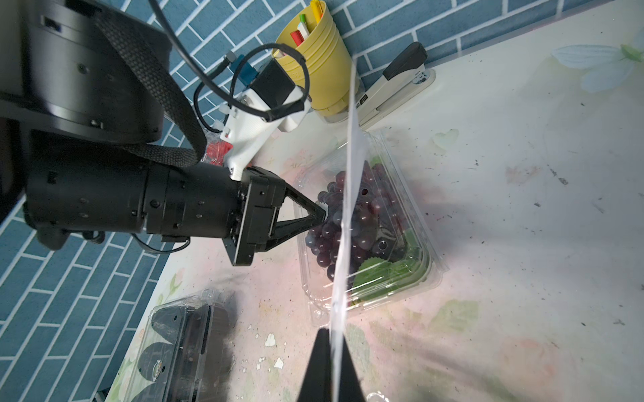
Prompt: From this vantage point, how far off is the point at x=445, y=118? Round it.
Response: 0.35 metres

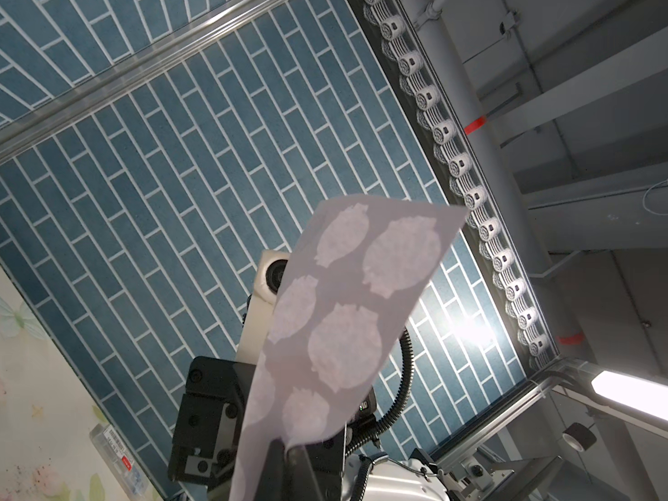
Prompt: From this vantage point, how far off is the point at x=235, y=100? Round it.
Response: 0.62 metres

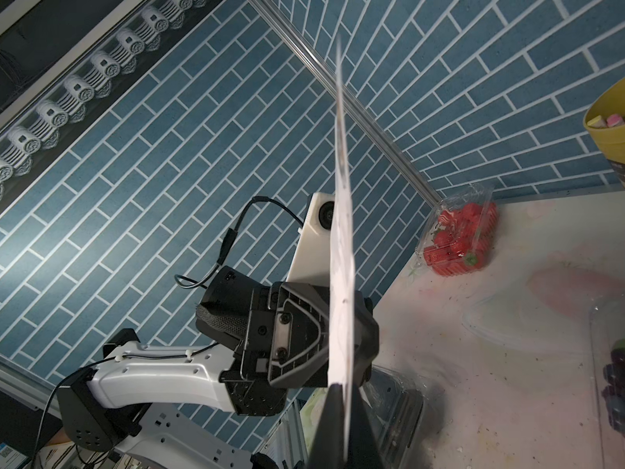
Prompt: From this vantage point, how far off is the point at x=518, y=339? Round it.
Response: 0.36 metres

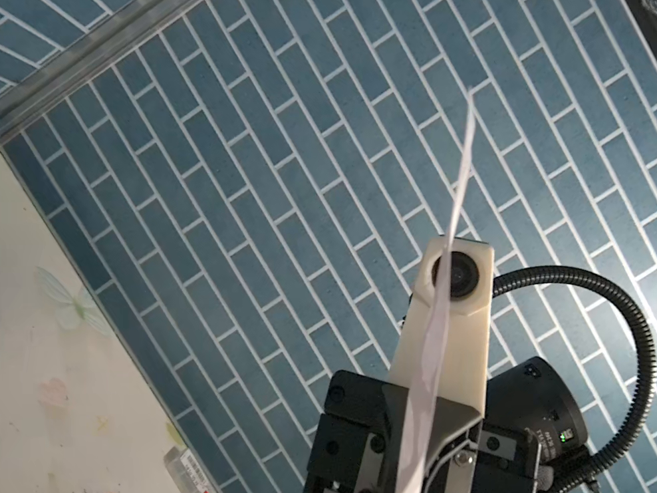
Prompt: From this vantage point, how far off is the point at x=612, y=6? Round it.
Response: 0.63 metres

